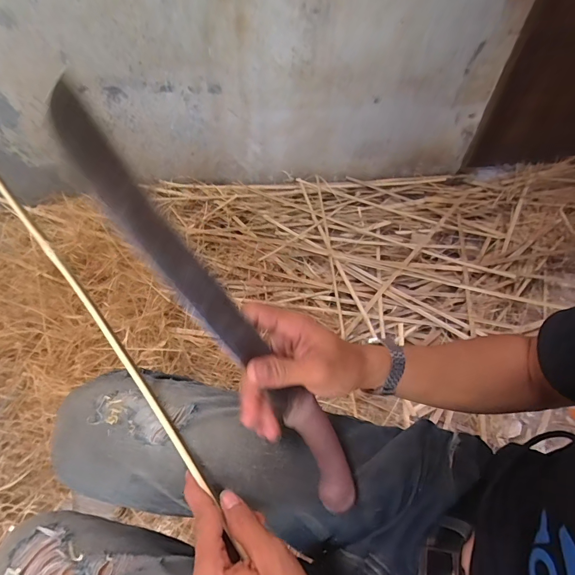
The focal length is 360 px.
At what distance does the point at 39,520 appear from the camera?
34.7 centimetres

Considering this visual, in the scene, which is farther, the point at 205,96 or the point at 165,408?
the point at 205,96

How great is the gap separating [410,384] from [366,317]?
1.840ft

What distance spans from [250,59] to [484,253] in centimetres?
91.6

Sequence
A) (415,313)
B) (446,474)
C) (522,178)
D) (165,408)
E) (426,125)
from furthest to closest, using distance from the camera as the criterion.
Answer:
(522,178), (426,125), (415,313), (446,474), (165,408)

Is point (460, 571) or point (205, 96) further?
point (205, 96)

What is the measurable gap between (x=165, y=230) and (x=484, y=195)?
140.9 cm

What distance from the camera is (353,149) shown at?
1.234 meters

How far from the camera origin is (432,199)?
1.306m

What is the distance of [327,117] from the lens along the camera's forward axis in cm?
114.9

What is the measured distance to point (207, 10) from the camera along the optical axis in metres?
0.942

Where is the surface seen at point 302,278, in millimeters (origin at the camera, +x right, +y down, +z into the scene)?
(44, -27, 1026)

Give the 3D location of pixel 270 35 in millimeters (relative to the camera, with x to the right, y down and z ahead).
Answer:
(-48, -701, 1003)

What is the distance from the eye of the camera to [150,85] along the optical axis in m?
1.043

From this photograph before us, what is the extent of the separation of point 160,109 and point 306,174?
51.7cm

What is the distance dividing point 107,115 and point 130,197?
1055mm

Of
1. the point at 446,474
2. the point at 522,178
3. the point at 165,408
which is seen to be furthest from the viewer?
the point at 522,178

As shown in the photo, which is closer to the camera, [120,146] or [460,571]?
[460,571]

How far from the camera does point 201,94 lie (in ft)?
3.543

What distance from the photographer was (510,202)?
126.4 centimetres

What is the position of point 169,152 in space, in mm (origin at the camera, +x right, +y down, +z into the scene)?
(-390, -446, 1194)

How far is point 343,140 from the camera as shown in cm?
120.7

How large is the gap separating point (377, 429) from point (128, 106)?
3.661 feet
